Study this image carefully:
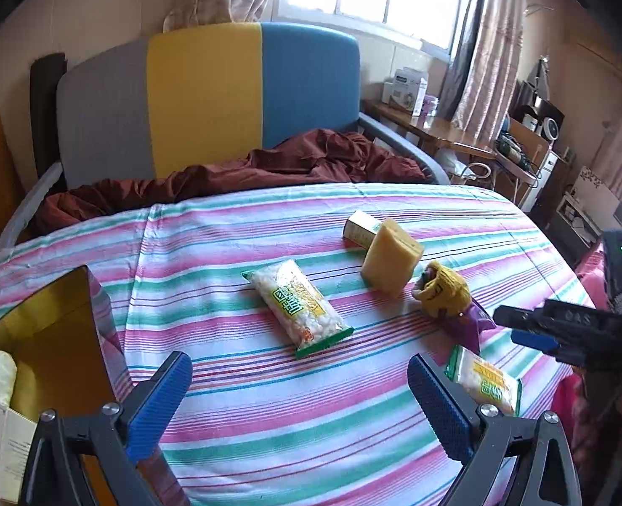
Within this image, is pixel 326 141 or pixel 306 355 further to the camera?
pixel 326 141

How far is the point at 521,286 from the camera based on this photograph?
0.338m

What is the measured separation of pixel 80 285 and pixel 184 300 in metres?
0.119

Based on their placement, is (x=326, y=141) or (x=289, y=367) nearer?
(x=289, y=367)

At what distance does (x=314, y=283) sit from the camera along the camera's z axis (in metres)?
0.282

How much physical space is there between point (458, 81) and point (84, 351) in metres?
1.918

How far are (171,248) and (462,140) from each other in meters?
1.202

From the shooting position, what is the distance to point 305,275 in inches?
11.35

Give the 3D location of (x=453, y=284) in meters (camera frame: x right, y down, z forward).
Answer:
(0.147, 0.029, 0.236)

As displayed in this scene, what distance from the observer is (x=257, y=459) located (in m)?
0.144

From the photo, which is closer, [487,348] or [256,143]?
[487,348]

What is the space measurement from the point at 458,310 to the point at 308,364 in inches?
6.78

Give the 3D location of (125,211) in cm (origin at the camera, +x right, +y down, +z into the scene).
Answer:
(-32.8, -8.2, 37.0)

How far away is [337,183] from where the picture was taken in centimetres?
45.6

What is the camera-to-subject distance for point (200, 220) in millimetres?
329

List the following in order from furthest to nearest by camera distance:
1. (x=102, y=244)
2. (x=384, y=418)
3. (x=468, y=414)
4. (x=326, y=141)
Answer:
(x=326, y=141)
(x=102, y=244)
(x=384, y=418)
(x=468, y=414)

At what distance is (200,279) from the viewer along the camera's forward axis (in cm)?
25.9

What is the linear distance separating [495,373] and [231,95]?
92.8 cm

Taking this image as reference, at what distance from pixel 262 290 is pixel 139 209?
0.965ft

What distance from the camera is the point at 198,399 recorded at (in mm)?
172

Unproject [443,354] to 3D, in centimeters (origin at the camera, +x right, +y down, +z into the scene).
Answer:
(14.4, 10.5, 23.6)

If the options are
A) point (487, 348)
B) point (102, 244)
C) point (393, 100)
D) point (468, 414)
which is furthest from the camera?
point (393, 100)

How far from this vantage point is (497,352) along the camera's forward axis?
24.0 centimetres
